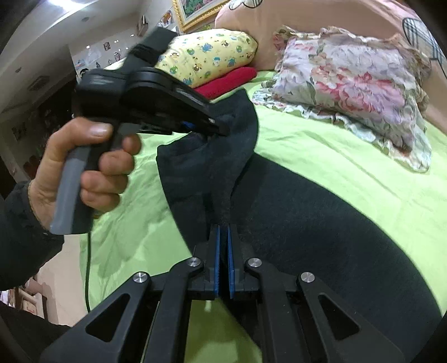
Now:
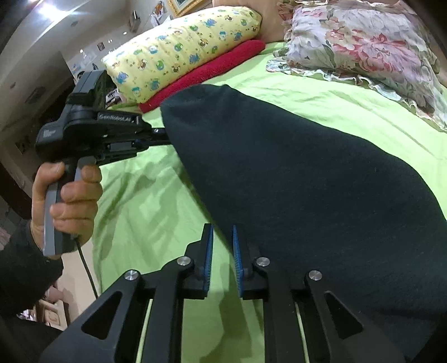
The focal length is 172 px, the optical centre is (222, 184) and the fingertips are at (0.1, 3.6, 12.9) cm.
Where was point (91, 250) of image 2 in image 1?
[80, 253]
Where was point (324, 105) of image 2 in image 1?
[293, 146]
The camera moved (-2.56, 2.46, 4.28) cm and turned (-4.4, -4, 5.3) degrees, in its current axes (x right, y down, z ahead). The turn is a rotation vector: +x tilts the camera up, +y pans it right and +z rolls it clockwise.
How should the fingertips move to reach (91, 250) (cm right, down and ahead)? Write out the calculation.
In image 1: (80, 253)
Lens distortion: too large to triangulate
Depth ≈ 19.5 cm
Right of the camera ≈ -20.4 cm
Down from the camera ≈ 10.3 cm
From the fingertips = (right, down, depth) - fingertips = (-20.4, 10.3, 19.5) - (0.1, 3.6, 12.9) = (-20.5, 6.7, 6.6) cm
Between the fingers? no
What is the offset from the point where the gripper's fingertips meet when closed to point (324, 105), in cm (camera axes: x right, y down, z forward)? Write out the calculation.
In image 1: (293, 146)
Lens distortion: too large to triangulate
Depth ≈ 20.2 cm
Right of the camera ≈ 15.1 cm
Down from the camera ≈ -11.6 cm
From the fingertips = (right, down, depth) - fingertips = (15.1, -11.6, 20.2) - (0.1, 3.6, 12.9) = (15.0, -15.2, 7.3) cm
Between the fingers? no
